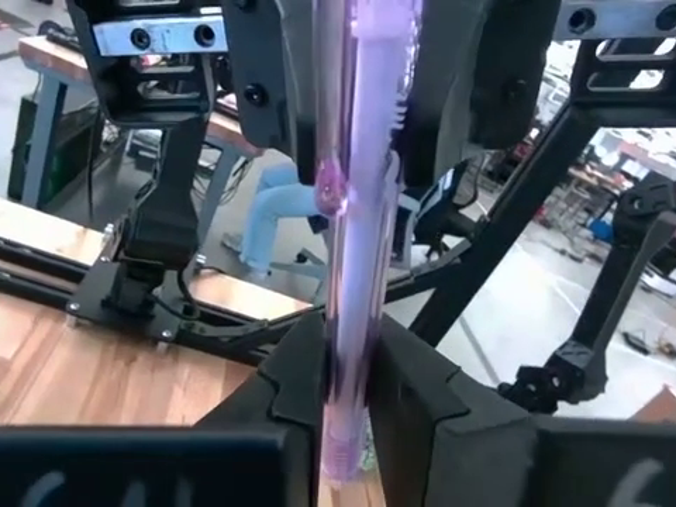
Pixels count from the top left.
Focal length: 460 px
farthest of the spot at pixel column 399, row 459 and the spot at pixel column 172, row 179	spot at pixel column 172, row 179
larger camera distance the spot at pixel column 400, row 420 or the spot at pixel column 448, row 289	spot at pixel column 448, row 289
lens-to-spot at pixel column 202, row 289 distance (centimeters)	68.0
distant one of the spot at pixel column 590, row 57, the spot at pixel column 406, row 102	spot at pixel column 590, row 57
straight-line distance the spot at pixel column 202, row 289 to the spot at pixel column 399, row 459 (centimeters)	64.0
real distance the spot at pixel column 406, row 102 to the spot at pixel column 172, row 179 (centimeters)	45.2
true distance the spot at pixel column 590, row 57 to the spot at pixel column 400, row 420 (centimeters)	12.2
